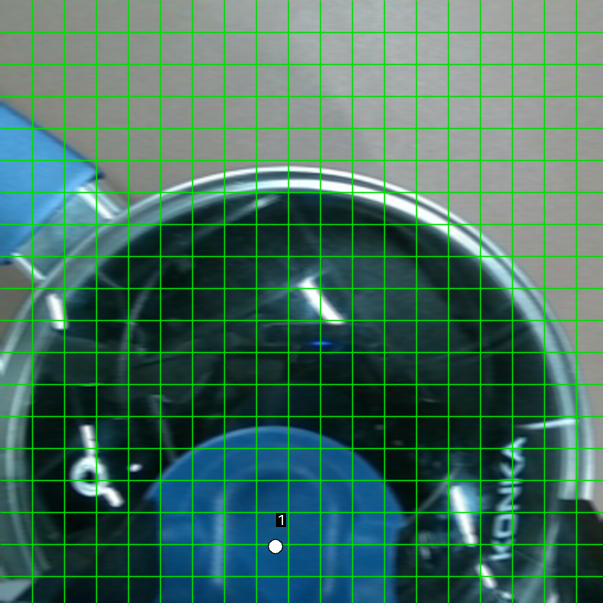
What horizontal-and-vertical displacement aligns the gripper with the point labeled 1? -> Left by 0.7 inches, then down by 0.0 inches
